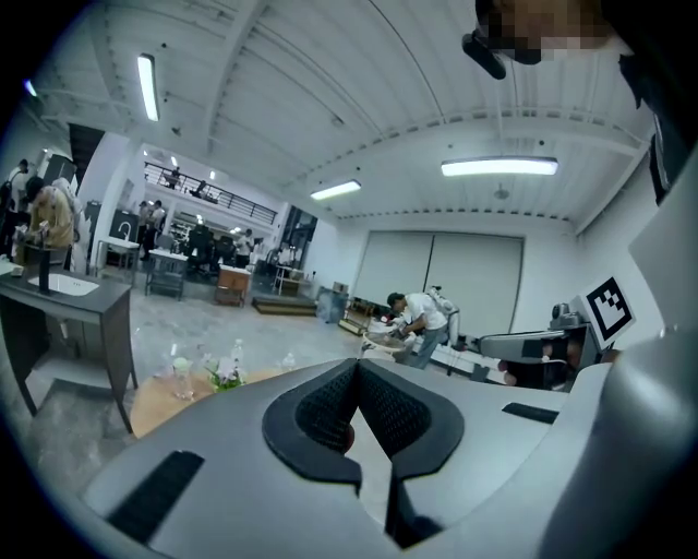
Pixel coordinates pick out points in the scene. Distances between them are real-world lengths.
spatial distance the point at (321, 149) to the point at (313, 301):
3.52 metres
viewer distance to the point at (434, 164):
1.77 metres
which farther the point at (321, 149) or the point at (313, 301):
the point at (313, 301)
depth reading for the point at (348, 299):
4.08 metres
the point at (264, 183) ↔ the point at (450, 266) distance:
4.24 metres
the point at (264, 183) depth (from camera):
3.07 metres
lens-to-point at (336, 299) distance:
3.84 metres
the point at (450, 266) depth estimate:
2.94 metres
